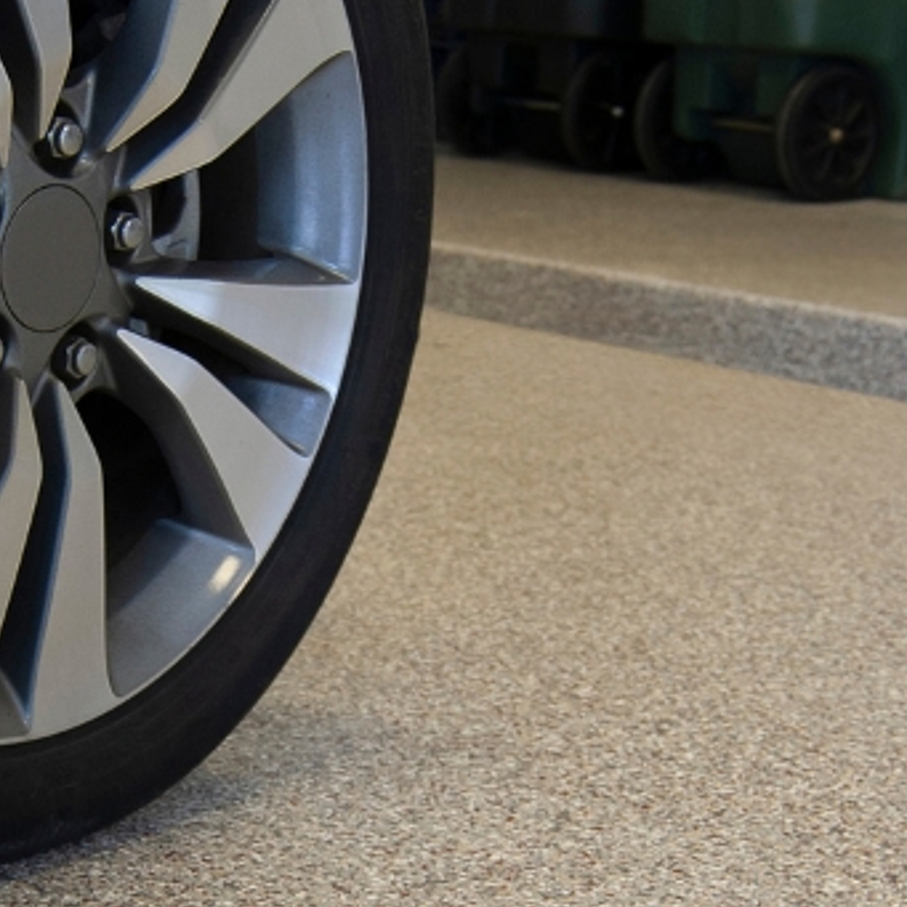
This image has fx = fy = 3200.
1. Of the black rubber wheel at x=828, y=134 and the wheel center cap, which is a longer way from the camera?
black rubber wheel
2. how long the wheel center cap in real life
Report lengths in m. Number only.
0.07
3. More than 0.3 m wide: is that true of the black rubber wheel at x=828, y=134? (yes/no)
No.
